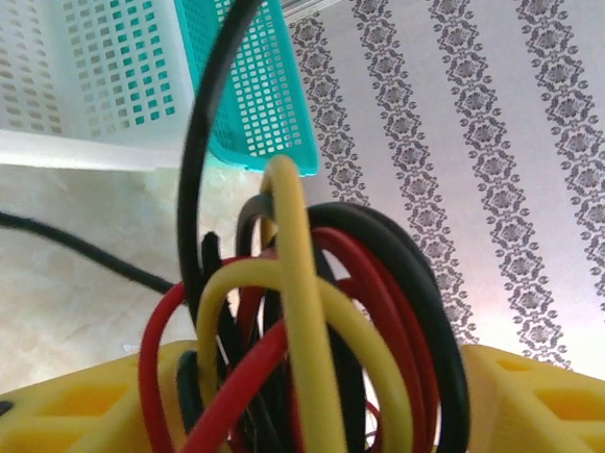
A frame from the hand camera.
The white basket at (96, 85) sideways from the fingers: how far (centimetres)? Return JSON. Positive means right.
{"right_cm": -19.8}

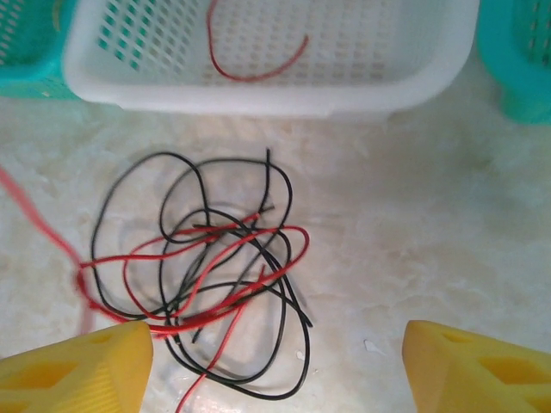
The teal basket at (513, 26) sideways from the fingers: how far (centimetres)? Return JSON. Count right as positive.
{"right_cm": 10.9}

